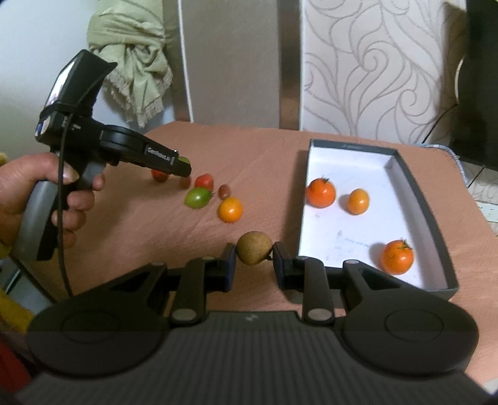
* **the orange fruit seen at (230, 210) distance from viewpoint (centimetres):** 29
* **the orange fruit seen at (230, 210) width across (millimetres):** 30
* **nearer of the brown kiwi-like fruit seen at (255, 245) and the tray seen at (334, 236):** brown kiwi-like fruit
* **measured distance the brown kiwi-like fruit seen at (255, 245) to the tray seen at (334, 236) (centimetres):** 16
